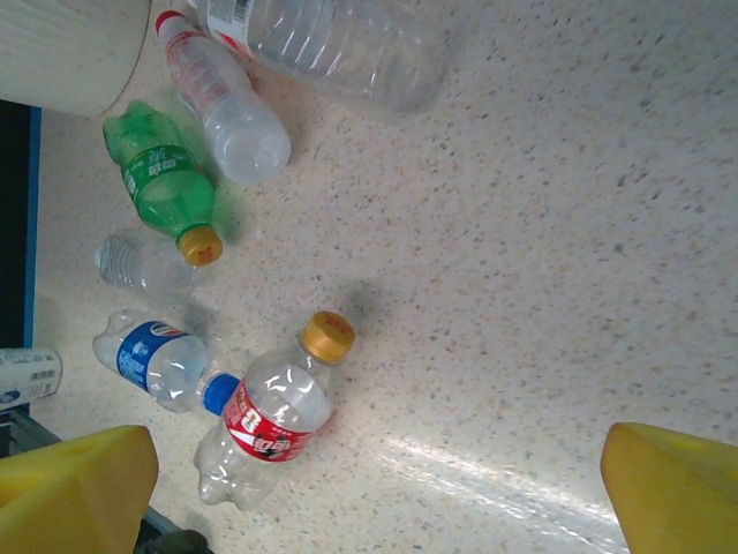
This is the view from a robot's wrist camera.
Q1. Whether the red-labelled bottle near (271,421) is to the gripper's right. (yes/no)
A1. no

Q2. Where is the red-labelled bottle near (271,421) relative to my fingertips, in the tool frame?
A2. 0.061 meters to the left, 0.120 meters down, 0.134 meters forward

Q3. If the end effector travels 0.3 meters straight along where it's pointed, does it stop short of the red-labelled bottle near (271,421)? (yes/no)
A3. no

